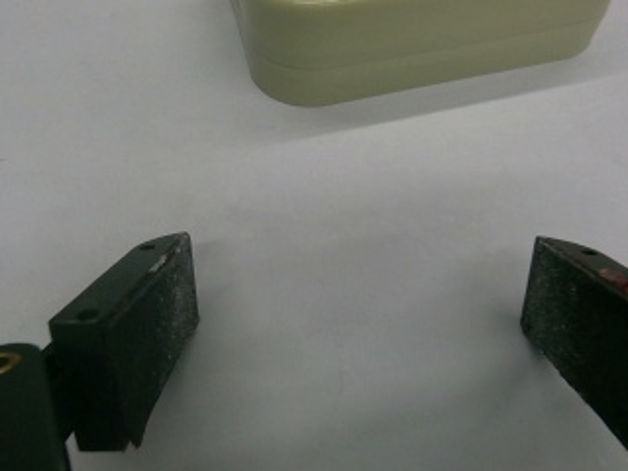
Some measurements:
Input: So how far away from us is the surface at (609, 360) in this picture?
(1) 6.7 centimetres (2) 2.4 centimetres (3) 4.8 centimetres (4) 3.4 centimetres
Output: (1) 6.7 centimetres
Input: So how far away from us is the surface at (258, 189) in this picture?
(1) 11.8 centimetres (2) 23.1 centimetres
Output: (1) 11.8 centimetres
Input: So how far away from us is the surface at (195, 77) in this picture?
(1) 4.2 centimetres (2) 7.6 centimetres (3) 2.3 centimetres (4) 13.9 centimetres
Output: (4) 13.9 centimetres
